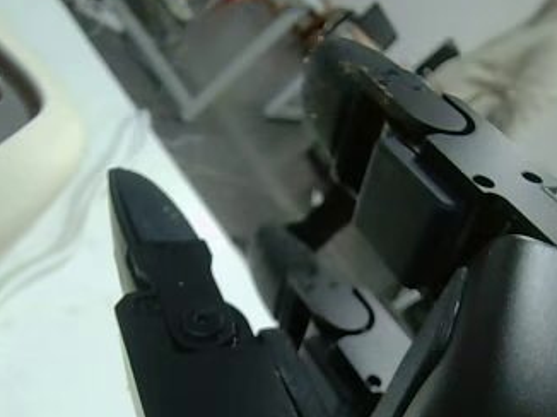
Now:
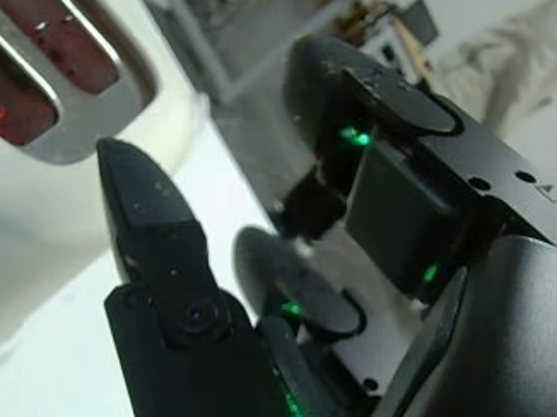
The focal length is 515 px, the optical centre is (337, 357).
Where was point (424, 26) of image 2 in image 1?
[382, 30]
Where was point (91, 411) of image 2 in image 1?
out of view
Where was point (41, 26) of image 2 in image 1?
out of view
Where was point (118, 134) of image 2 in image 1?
out of view
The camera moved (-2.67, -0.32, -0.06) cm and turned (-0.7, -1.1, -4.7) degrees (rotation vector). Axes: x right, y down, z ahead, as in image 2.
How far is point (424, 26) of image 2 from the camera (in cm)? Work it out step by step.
Match in image 1: (382, 30)
Lens distortion: small
Without the rotation = (382, 30) rotated by (0.7, 1.1, 4.7) degrees = (420, 26)
Disparity in x = 420 - 424 = -4 px, too small to triangulate
Depth ~ 325.5 cm
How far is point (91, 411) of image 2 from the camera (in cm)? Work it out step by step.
Match in image 1: out of view, so can't triangulate
Depth ~ 29.0 cm
